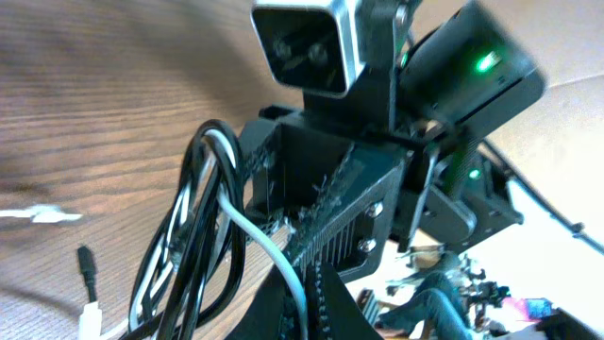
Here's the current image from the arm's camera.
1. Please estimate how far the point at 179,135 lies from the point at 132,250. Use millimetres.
133 millimeters
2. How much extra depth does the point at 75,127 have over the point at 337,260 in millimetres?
124 millimeters
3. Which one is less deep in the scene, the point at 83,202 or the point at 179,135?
The point at 83,202
